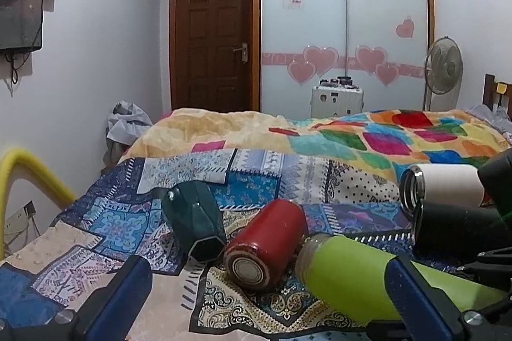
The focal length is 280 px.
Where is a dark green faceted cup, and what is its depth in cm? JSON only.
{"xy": [195, 222], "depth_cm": 29.8}
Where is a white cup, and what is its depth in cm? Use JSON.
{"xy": [441, 185], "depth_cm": 35.1}
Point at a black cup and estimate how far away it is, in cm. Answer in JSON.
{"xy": [464, 226], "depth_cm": 27.1}
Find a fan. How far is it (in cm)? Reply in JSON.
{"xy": [443, 67], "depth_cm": 151.9}
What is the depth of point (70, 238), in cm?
45.7
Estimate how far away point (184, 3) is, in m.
2.31
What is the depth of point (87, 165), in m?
1.41
